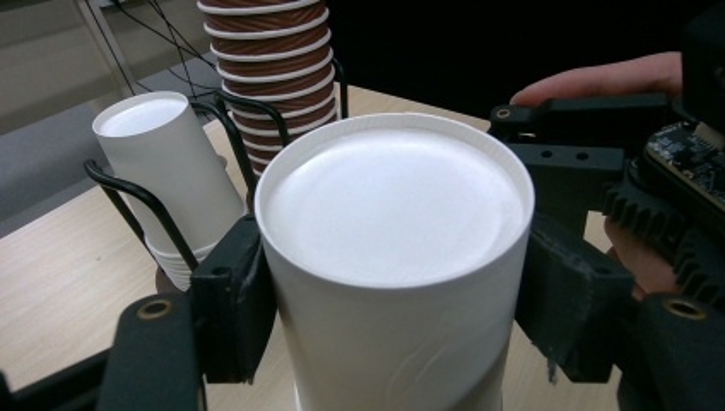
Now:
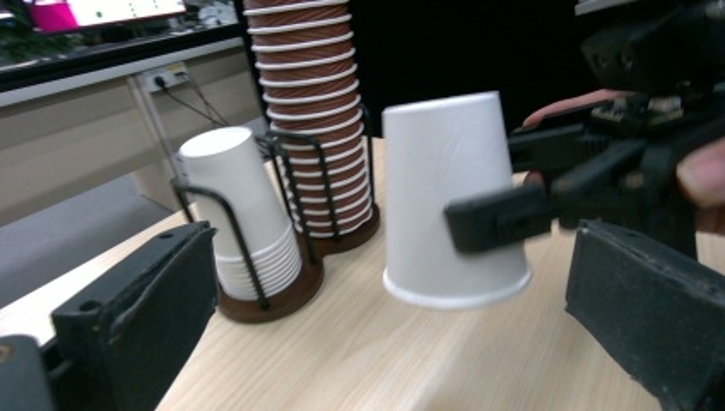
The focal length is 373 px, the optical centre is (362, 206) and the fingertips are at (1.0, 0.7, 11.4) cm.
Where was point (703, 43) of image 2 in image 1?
out of view
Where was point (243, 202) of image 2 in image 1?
[180, 193]
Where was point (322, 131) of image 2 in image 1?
[283, 97]
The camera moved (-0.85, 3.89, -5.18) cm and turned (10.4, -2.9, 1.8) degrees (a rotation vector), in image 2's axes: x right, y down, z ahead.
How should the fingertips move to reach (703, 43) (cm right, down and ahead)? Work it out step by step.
In image 1: out of view, so can't triangulate
Depth ≈ 15.2 cm
Right of the camera = (x - centre x) × depth / focal length = (703 - 362) × 15.2 / 373 = 13.9 cm
Down from the camera = (y - centre y) × depth / focal length = (43 - 206) × 15.2 / 373 = -6.6 cm
Offset = (right, down, depth) - fingertips = (13.9, -6.6, 15.2) - (1.0, 0.7, 11.4) = (12.9, -7.3, 3.8) cm
If I closed now, would that point be between the fingertips? no
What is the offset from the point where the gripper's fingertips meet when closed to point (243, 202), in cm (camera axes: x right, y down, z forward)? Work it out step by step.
In image 1: (180, 193)
Lens distortion: small
Without the rotation = (180, 193) rotated by (-10.4, 2.9, -1.8) degrees = (202, 266)
Disparity in y = 266 - 202 = 64 px
Pixels from centre = 266 - 206 = 60 px
Depth = (focal length × move down - pixels from centre × move ahead) / disparity = (373 × 3.89 - 60 × (-5.18)) / 64 = (1450.97 - (-310.8)) / 64 = 1761.77 / 64 = 27.5 cm
Right of the camera = (x - centre x) × depth / focal length = (243 - 362) × 27.5 / 373 = -8.8 cm
Down from the camera = (y - centre y) × depth / focal length = (202 - 206) × 27.5 / 373 = -0.3 cm
Offset = (right, down, depth) - fingertips = (-8.8, -0.3, 27.5) - (1.0, 0.7, 11.4) = (-9.8, -1.0, 16.1) cm
If I closed now, would that point be between the fingertips? no
